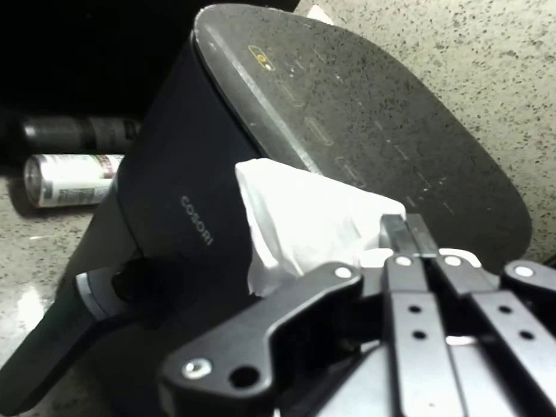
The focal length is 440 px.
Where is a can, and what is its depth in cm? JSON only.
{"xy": [75, 179], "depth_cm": 43.7}
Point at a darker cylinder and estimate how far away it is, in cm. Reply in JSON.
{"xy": [81, 133], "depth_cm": 47.7}
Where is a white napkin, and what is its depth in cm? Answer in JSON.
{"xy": [312, 215], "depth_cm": 17.0}
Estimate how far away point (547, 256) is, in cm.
41.4
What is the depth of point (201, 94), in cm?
24.9
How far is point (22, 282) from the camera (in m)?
0.39
